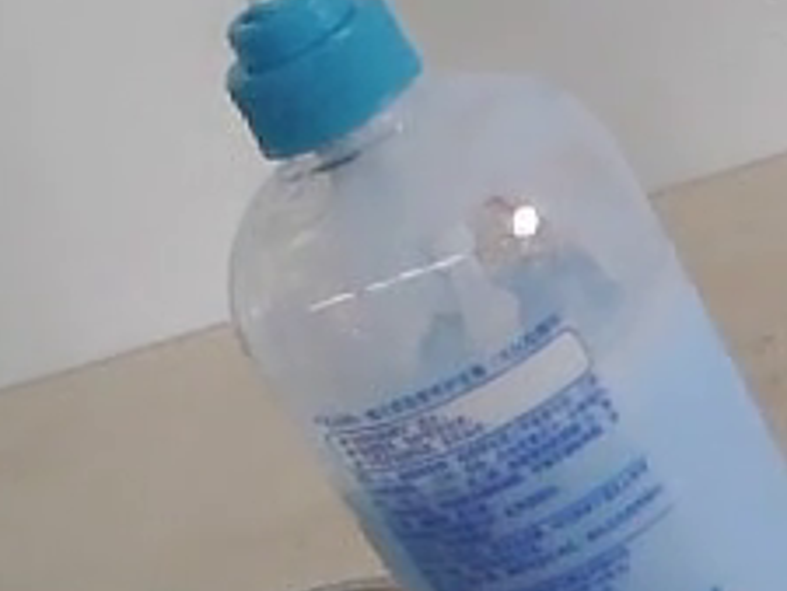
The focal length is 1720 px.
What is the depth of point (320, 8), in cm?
31.7
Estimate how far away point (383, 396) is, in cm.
32.6
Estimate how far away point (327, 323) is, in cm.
32.7
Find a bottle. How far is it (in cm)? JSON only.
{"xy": [470, 309], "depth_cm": 31.9}
